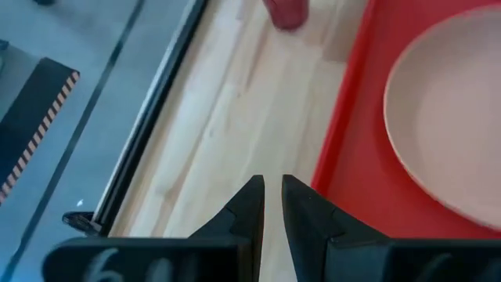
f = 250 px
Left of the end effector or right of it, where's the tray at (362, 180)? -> Right.
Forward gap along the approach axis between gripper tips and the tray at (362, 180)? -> 18.8 cm.
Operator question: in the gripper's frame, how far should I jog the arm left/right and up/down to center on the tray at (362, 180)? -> 12.9 cm to the right, 9.8 cm down.
